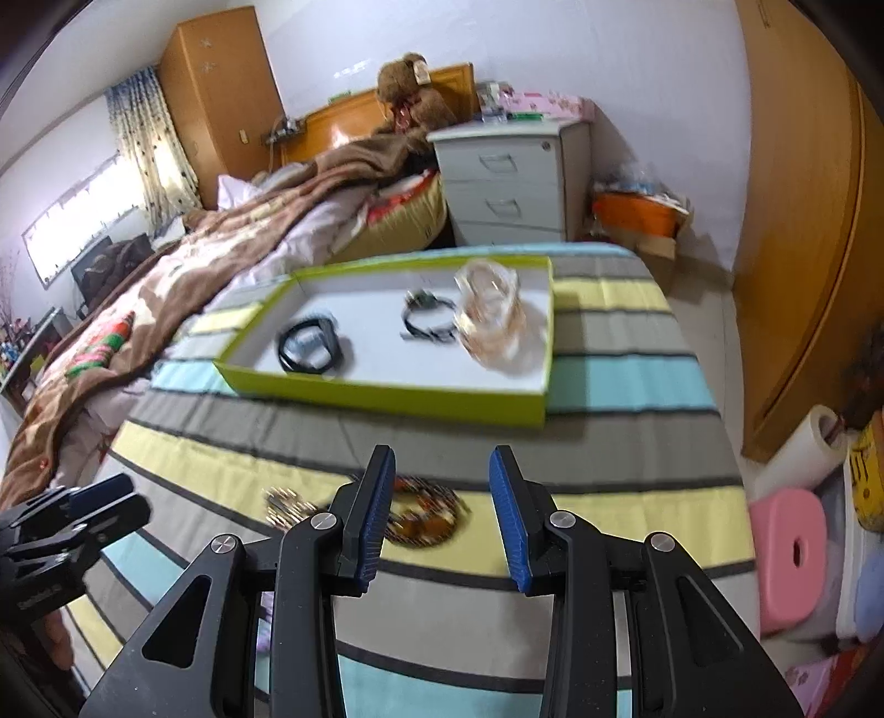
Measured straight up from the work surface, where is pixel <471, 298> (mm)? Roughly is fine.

34 mm.

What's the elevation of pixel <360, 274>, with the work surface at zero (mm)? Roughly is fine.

19 mm.

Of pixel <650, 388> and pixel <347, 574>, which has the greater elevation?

Pixel <347, 574>.

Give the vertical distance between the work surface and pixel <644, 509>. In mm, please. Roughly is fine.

0 mm.

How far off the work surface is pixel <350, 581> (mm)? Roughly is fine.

98 mm.

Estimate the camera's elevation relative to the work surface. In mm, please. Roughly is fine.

171 mm.

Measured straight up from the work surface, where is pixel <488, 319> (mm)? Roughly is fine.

31 mm.

